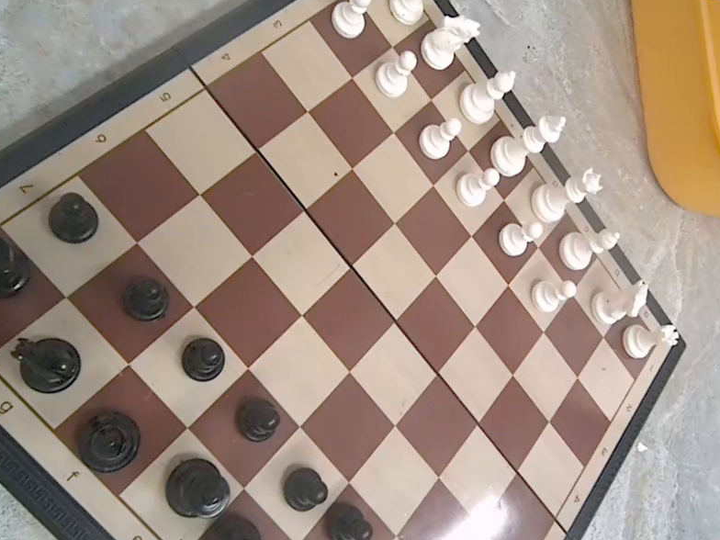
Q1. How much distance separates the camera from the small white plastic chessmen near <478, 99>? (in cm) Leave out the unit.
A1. 32.2

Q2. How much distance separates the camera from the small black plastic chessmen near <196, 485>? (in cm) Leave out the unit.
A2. 23.1

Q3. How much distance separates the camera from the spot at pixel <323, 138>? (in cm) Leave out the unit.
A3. 29.4

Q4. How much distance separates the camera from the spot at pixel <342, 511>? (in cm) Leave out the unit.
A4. 25.7

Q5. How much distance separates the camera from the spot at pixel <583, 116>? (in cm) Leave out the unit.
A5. 38.9

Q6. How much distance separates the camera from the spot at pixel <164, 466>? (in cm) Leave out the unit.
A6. 24.0

